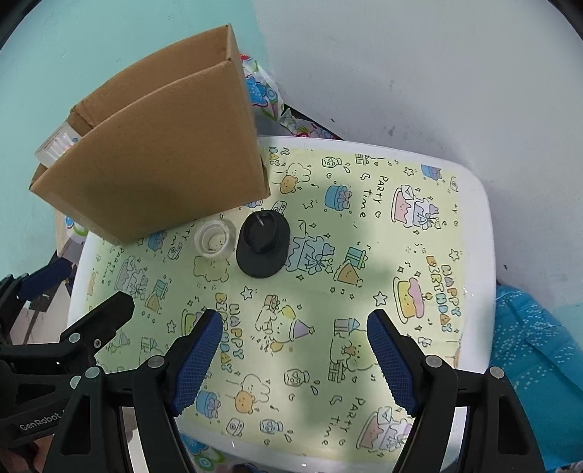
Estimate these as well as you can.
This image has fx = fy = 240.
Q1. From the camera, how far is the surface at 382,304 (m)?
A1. It's about 0.200 meters away.

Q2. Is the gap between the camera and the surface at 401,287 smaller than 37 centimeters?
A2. Yes

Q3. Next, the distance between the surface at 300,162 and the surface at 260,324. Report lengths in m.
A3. That's roughly 0.183 meters.

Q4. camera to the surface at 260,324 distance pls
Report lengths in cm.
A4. Close to 21.1 centimeters.

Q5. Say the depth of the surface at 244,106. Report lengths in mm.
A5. Estimated at 151 millimeters.

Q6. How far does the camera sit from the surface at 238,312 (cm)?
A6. Close to 21.7 centimeters.

